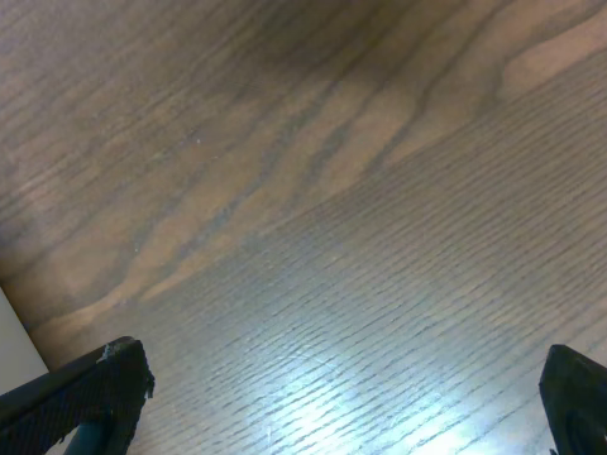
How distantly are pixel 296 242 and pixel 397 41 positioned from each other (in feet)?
0.380

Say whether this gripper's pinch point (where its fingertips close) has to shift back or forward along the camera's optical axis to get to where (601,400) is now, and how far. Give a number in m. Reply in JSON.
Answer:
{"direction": "back", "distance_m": 0.024}

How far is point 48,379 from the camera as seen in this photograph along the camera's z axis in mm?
78

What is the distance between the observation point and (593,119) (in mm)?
194

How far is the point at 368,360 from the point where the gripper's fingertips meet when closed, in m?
0.137

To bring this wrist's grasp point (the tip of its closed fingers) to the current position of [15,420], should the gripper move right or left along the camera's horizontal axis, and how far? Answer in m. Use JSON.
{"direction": "left", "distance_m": 0.052}

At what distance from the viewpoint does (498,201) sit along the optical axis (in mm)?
205

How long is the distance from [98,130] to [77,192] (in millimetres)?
36

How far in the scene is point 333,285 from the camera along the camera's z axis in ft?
0.726

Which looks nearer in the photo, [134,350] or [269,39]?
[134,350]

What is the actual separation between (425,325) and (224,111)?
156 millimetres

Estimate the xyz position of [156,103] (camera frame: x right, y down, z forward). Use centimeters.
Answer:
(-7.7, -6.6, 22.4)

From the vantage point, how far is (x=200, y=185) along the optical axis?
0.739 ft

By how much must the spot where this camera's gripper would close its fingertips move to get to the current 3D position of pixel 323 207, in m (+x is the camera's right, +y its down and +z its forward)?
(0.003, -0.045, 0.123)

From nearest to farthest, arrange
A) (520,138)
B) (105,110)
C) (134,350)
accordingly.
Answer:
(134,350) < (520,138) < (105,110)

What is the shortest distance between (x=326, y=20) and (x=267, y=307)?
0.504 ft

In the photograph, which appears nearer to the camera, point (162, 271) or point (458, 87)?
point (458, 87)

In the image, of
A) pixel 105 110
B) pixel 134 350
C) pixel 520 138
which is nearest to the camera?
pixel 134 350

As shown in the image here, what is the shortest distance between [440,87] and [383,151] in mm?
43

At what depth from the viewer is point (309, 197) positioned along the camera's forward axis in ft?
0.715

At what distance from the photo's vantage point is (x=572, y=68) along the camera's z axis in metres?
0.193

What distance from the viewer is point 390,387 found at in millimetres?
223

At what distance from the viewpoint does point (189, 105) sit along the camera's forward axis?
0.221m

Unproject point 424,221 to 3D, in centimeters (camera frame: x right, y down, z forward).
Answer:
(6.4, -0.3, 21.1)

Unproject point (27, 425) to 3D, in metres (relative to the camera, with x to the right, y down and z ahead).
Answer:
(-0.042, 0.030, 0.067)

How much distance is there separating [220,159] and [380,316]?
12.0 cm

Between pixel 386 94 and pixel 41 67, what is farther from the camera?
pixel 41 67
